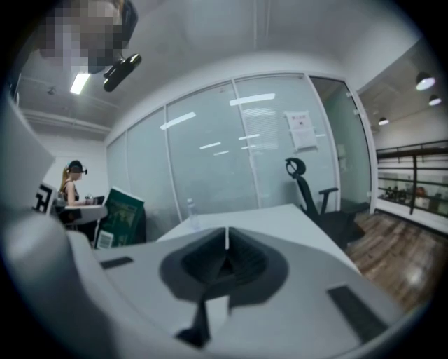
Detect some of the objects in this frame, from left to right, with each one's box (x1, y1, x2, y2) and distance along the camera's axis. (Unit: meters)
clear plastic bottle: [187, 198, 200, 231], 0.718 m
white paper sheet: [285, 111, 318, 150], 1.026 m

